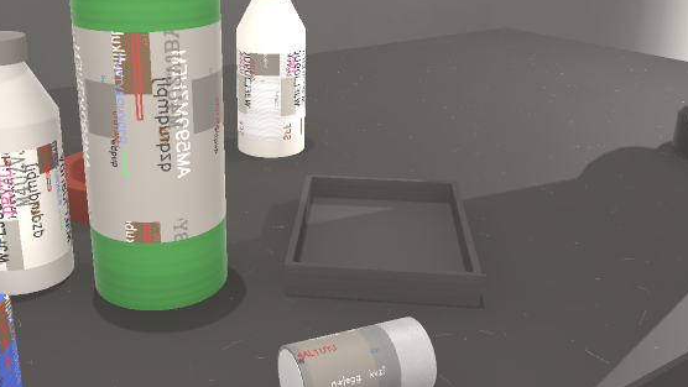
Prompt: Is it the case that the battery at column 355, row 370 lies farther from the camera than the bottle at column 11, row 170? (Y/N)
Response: N

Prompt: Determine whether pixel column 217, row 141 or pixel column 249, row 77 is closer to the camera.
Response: Pixel column 217, row 141

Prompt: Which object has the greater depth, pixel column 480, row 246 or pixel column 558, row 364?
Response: Pixel column 480, row 246

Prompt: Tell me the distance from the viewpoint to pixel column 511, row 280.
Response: 449 mm

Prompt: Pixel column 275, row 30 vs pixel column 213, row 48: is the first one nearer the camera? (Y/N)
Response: N

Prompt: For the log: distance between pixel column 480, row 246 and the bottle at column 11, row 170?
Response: 284 mm

